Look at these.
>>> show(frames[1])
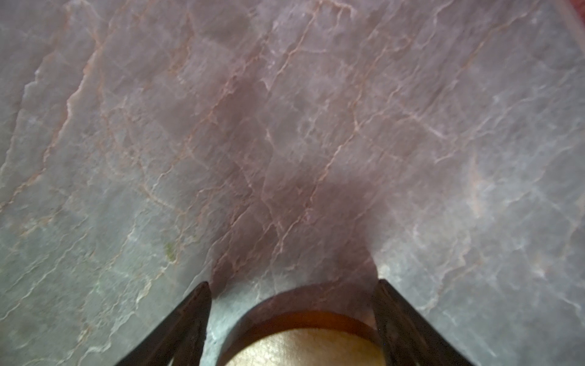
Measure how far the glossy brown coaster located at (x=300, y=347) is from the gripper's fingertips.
Roughly 2.1 cm.
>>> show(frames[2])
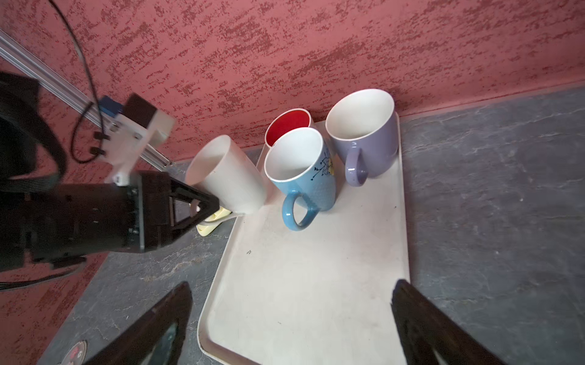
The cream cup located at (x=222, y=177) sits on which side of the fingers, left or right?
Left for the cream cup located at (x=222, y=177).
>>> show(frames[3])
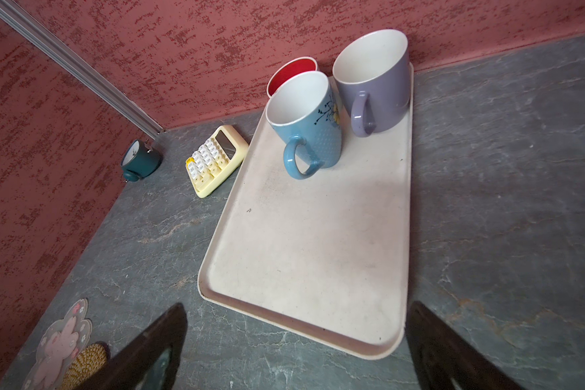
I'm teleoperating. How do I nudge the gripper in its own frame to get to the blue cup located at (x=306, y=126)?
1.8 cm right, 3.3 cm up and 18.8 cm forward, relative to the hand.
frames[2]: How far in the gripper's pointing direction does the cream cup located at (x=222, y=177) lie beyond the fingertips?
About 17.8 cm, forward only.
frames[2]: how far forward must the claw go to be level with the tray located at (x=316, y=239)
16.1 cm from the fingertips.
